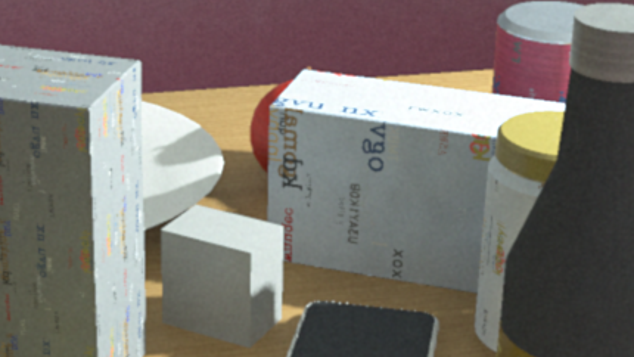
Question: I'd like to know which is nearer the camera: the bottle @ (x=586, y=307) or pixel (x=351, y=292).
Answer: the bottle @ (x=586, y=307)

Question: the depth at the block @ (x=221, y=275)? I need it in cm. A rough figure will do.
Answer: approx. 73 centimetres

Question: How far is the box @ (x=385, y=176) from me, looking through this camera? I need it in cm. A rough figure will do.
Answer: approx. 78 centimetres

